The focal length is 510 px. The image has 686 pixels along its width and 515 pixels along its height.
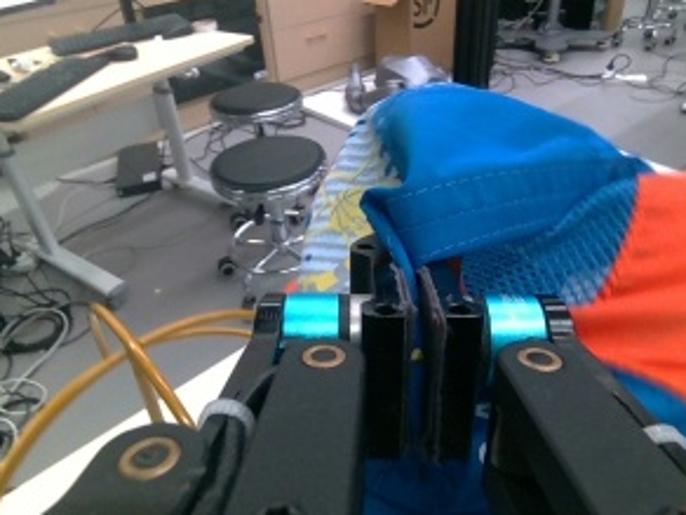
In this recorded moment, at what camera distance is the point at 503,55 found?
132.71 inches

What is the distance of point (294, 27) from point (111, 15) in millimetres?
984

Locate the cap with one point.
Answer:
(607, 241)

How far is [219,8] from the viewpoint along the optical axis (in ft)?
8.023

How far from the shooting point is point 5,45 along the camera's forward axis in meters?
1.934

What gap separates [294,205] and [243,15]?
1246 mm

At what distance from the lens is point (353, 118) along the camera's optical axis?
2.576 m

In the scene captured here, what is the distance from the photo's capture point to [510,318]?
8.3 cm

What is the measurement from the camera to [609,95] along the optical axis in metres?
2.691

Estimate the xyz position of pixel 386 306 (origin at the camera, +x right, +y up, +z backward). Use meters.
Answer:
(0.007, -0.008, -0.087)

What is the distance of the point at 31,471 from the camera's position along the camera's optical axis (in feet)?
3.780

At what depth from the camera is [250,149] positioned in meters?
1.433

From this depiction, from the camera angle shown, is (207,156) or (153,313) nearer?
(153,313)

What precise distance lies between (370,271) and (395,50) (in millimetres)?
3090

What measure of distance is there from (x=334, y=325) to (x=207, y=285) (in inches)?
63.24

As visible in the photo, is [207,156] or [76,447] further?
[207,156]

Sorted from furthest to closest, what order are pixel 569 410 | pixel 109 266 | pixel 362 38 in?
1. pixel 362 38
2. pixel 109 266
3. pixel 569 410

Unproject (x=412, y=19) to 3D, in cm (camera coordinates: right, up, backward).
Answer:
(38.1, 130.2, -276.9)
